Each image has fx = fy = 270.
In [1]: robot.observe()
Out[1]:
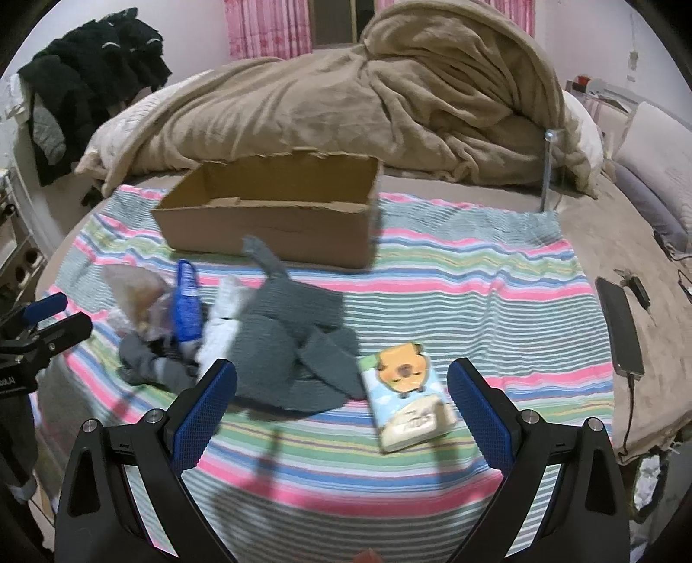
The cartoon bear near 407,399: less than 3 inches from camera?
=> no
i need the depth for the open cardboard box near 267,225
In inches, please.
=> 9 inches
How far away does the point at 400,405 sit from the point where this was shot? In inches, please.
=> 6 inches
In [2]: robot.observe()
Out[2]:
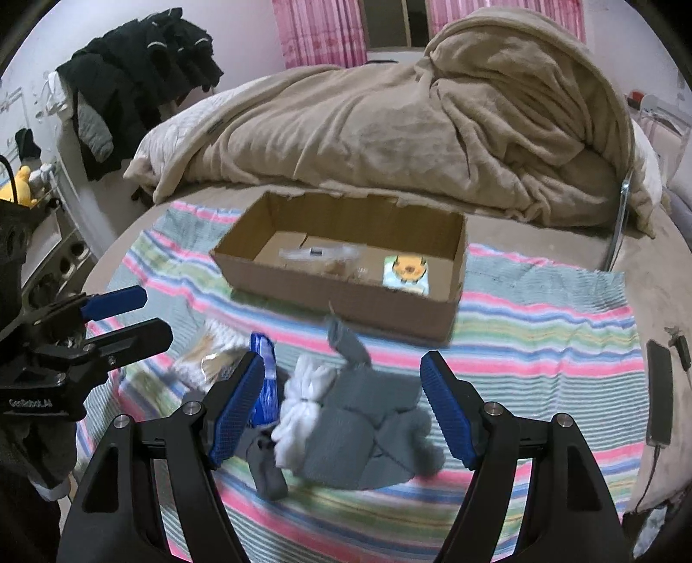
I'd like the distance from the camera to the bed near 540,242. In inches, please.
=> 14 inches
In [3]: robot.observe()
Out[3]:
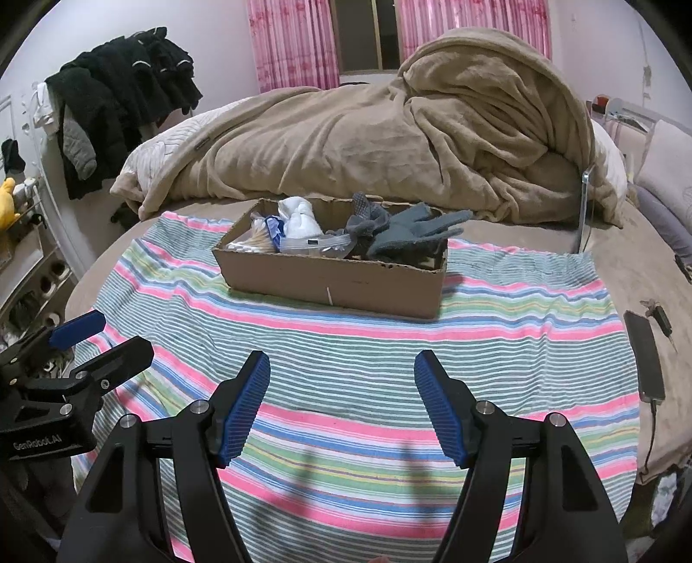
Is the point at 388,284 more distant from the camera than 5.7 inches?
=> yes
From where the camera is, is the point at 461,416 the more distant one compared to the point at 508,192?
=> no
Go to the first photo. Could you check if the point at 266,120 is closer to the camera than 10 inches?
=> no
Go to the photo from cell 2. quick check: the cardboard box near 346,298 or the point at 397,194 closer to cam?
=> the cardboard box near 346,298
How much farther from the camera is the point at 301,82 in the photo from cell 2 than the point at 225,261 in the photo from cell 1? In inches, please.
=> 11 inches
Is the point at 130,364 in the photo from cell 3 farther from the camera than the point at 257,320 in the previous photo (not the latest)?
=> no
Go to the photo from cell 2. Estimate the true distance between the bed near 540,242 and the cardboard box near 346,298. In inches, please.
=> 14 inches
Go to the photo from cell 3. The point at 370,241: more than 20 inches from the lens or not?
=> no
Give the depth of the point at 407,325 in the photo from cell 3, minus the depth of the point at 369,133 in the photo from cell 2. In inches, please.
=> -6 inches
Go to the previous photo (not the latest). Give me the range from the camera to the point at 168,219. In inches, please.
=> 16 inches
